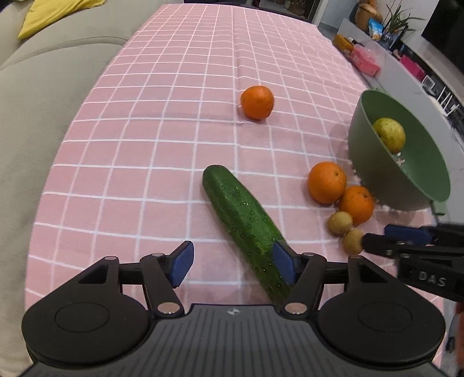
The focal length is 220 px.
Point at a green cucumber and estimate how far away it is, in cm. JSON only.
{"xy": [243, 223], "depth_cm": 17.8}
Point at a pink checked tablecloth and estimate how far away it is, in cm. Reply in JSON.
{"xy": [144, 130], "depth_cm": 24.6}
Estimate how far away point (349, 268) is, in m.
0.081
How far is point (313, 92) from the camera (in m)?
0.350
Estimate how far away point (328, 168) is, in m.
0.218
